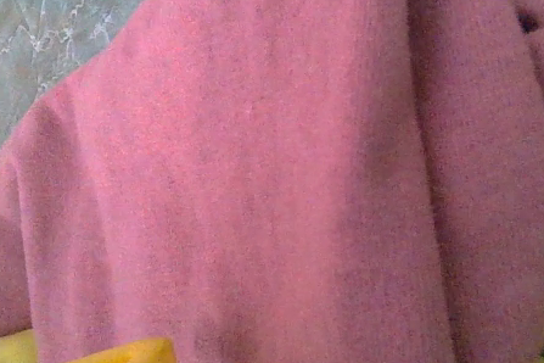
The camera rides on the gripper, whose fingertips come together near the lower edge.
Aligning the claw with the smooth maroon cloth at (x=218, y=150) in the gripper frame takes 0.022 m left and 0.029 m up.
